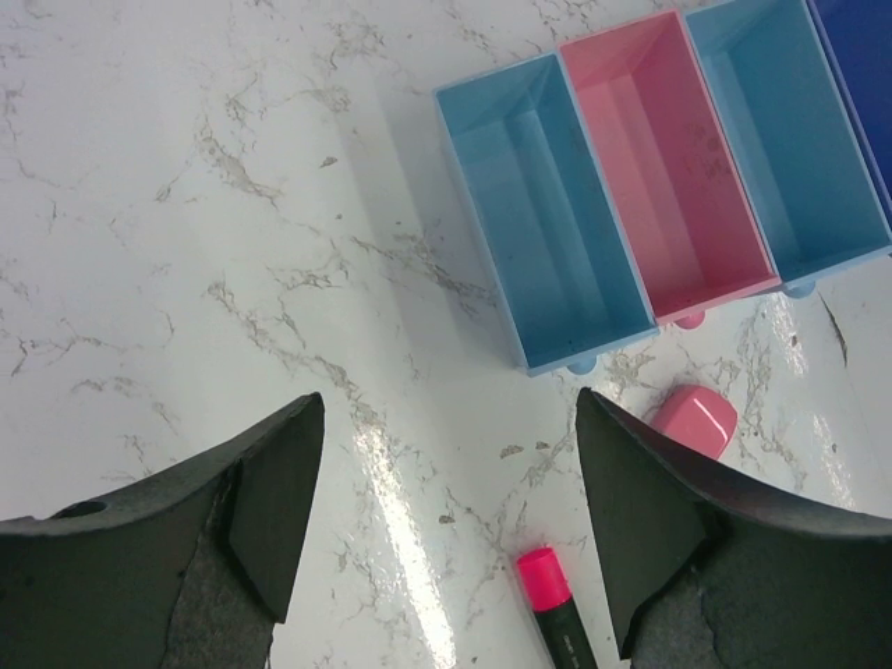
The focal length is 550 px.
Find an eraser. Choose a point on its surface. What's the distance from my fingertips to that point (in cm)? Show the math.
Where the fingertips would meet: at (447, 405), depth ≈ 14.9 cm
Eraser: at (693, 418), depth ≈ 34.9 cm
Ahead = object depth - fingertip depth = 34.9 - 14.9 = 20.0 cm
Right of the fingertips ≈ 15.5 cm
Down from the fingertips ≈ 3.4 cm
Distance = √(ahead² + right² + down²) = √(20.0² + 15.5² + 3.4²) = 25.5 cm
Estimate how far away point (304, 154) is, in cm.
36.6
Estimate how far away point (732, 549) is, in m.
0.066
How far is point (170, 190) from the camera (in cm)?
36.1
